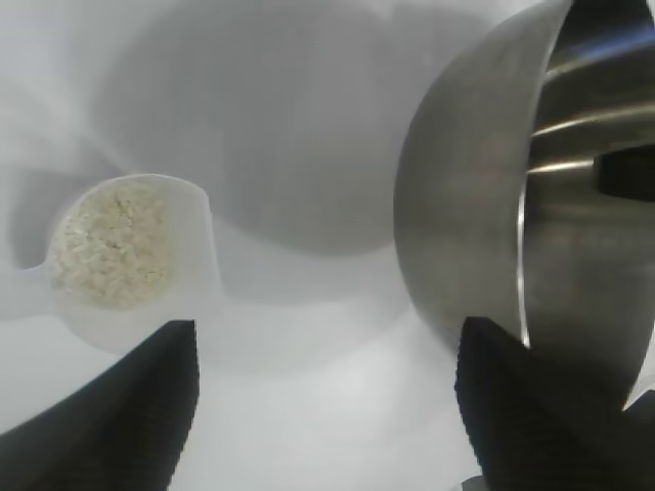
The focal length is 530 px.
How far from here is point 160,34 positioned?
0.837 ft

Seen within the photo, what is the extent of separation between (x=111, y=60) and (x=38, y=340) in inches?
5.38

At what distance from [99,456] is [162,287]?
186 millimetres

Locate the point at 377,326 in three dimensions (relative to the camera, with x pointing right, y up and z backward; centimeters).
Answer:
(3.0, -6.7, -36.7)

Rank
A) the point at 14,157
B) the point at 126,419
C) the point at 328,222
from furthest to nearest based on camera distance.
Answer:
the point at 328,222
the point at 14,157
the point at 126,419

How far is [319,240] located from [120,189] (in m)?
0.129

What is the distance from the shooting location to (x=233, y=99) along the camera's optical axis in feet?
0.937

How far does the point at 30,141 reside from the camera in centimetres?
23.7

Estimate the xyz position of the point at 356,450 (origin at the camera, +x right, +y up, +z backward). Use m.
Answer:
(0.016, -0.157, -0.378)

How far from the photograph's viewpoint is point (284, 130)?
300 mm

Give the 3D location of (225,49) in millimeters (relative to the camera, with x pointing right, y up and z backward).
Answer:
(-57, 95, -278)

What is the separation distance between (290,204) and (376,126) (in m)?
0.074

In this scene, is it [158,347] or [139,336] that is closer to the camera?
[158,347]

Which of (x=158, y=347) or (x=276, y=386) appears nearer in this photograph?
(x=158, y=347)

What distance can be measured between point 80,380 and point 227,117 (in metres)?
0.154

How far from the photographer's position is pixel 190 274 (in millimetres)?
271

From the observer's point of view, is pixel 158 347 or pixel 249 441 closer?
pixel 158 347

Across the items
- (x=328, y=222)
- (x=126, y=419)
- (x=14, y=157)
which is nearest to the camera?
(x=126, y=419)

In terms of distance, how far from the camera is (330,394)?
1.165 ft

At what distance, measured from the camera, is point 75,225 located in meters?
0.221

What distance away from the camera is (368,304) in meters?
0.358

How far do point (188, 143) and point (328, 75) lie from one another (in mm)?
91

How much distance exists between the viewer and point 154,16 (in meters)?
0.253
